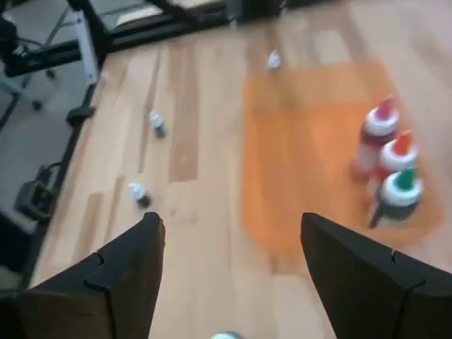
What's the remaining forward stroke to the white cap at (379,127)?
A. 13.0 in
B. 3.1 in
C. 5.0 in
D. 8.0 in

D

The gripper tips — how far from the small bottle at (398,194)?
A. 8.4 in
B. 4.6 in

A

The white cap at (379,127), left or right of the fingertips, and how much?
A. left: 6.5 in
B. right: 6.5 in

B

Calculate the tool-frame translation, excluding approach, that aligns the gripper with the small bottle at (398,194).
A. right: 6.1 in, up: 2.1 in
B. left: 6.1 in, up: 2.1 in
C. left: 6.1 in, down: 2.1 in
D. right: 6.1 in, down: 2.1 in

D

